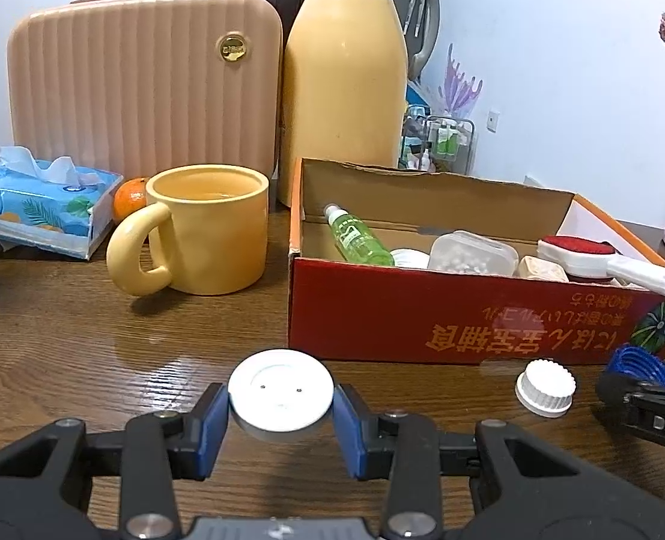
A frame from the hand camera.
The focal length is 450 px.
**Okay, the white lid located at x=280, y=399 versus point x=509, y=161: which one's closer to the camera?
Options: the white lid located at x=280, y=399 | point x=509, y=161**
the white lid located at x=280, y=399

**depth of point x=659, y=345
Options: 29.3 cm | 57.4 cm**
29.3 cm

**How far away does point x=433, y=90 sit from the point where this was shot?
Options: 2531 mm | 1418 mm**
2531 mm

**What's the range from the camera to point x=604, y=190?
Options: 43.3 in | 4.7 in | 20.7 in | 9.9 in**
43.3 in

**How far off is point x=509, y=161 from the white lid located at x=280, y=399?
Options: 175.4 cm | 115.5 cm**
175.4 cm

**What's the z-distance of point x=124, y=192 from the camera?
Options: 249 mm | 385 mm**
385 mm

